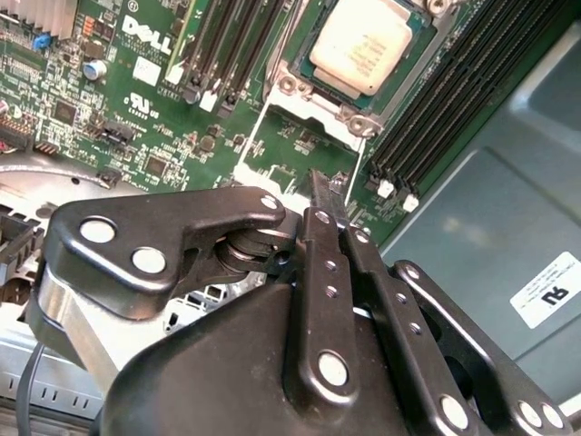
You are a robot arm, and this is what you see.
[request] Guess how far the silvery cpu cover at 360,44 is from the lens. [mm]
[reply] 182
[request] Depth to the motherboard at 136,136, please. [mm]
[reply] 218
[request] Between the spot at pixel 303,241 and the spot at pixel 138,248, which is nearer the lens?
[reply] spot at pixel 138,248
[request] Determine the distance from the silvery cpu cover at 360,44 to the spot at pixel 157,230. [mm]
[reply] 153
